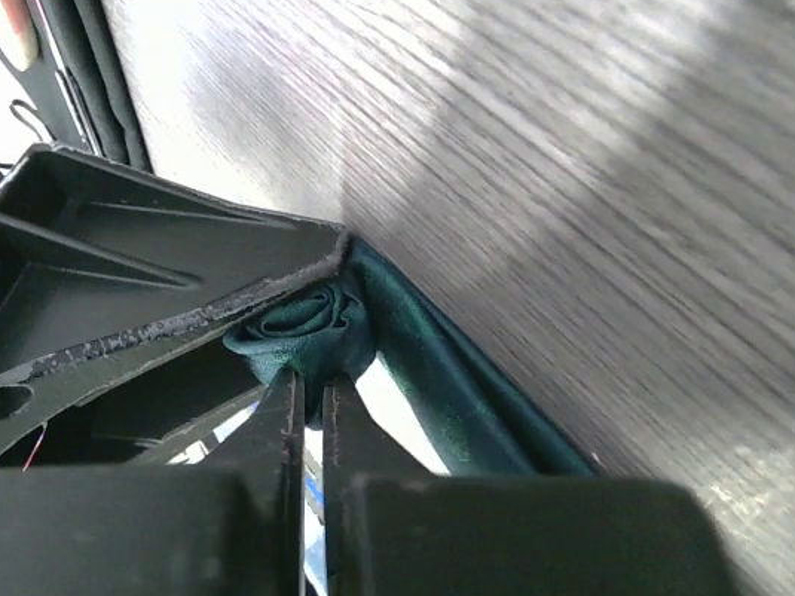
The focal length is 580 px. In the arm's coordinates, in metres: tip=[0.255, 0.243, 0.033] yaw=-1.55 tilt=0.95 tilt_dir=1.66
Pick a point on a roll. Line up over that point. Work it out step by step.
Roll: pixel (300, 329)
Spot straight below the gripper: (370, 350)
Gap right in the image: about -0.006 m
Gap up in the image: about 0.017 m
Image right, in the arm's axes = (cos(yaw), sin(yaw)) = (cos(-1.55), sin(-1.55)) = (0.021, -1.000)
Image up, in the arm's axes = (-sin(yaw), cos(yaw)) = (1.000, 0.021)
Move = gap right * image right + gap up * image up = -0.006 * (0.021, -1.000) + 0.017 * (1.000, 0.021) = (0.017, 0.006) m
Target = tip + move = (0.255, 0.243) + (0.017, 0.006) = (0.272, 0.249) m
Distance to move = sqrt(0.017^2 + 0.006^2) = 0.018 m
Lined up to begin with (within 0.02 m)? 0.018 < 0.02, so yes
